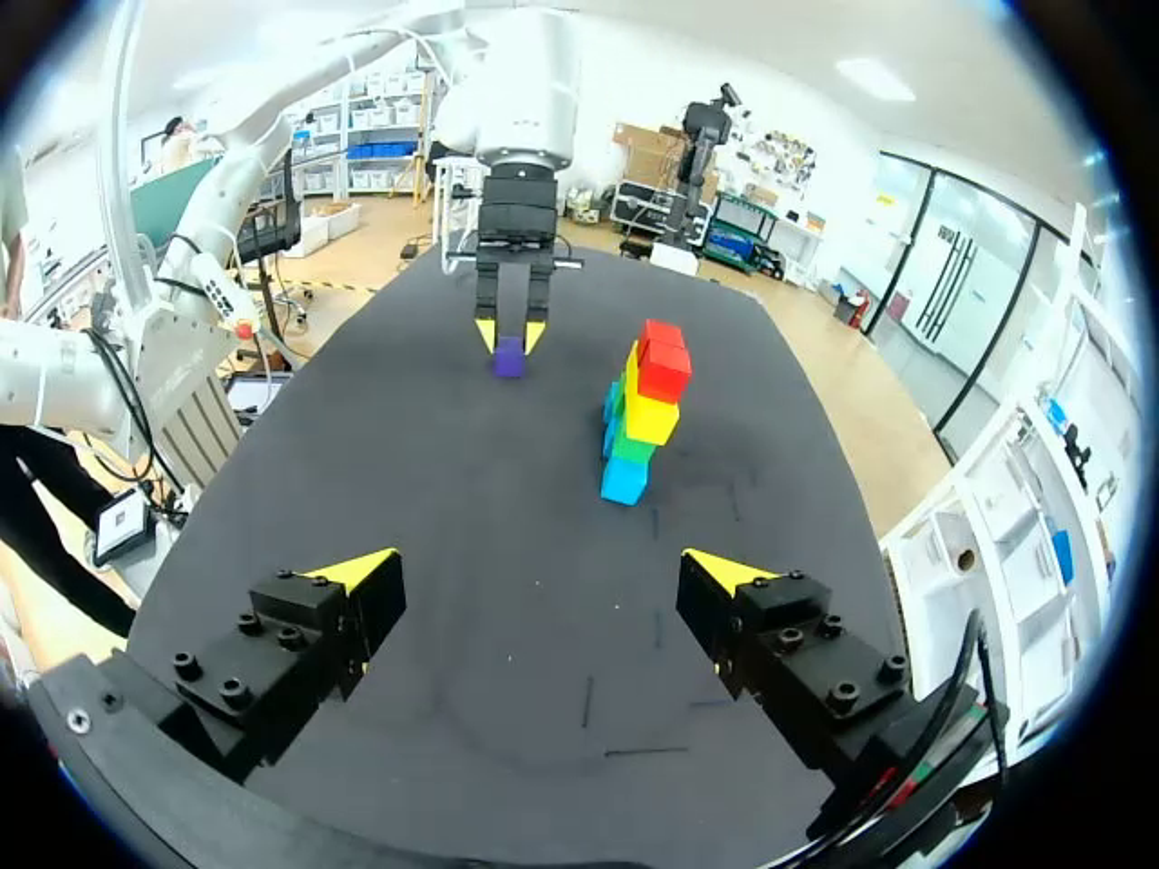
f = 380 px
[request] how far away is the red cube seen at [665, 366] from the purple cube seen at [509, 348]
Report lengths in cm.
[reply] 18.4
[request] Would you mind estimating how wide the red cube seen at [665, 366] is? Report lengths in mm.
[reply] 35
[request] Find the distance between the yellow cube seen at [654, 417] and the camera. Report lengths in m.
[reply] 0.263
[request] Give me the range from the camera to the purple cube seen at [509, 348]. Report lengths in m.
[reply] 0.382
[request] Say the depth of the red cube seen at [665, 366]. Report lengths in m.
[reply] 0.248
